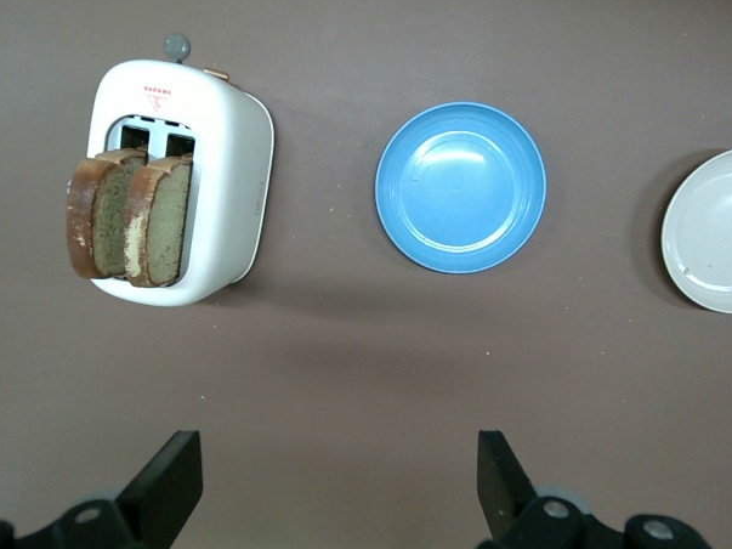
Query: I want to know the distance between the gripper fingertips and the slice seen at column 101, row 181. [cm] Leave out the unit.
Result: 30.0
